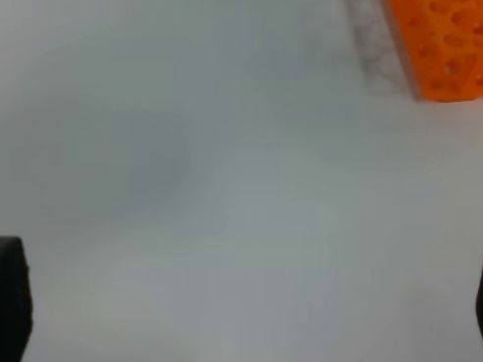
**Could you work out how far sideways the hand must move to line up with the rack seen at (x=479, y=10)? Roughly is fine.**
right 16 cm

